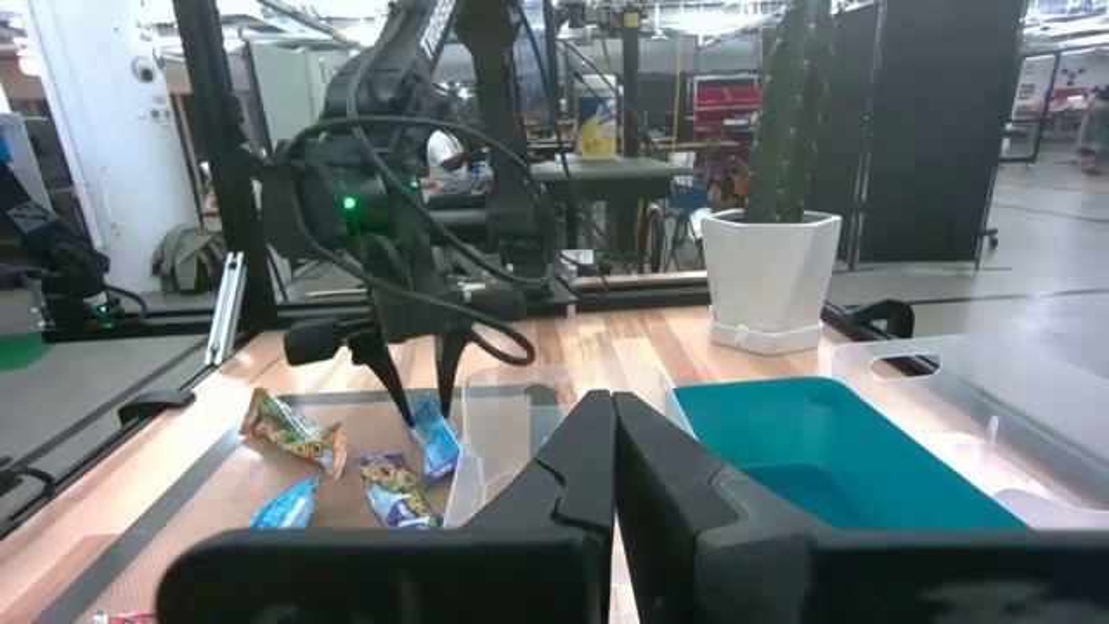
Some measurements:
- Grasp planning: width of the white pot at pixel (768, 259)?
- Approximately 12.6 cm.
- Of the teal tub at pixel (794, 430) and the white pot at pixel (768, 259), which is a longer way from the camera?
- That would be the white pot.
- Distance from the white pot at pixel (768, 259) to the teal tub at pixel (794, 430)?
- Roughly 23.6 cm.
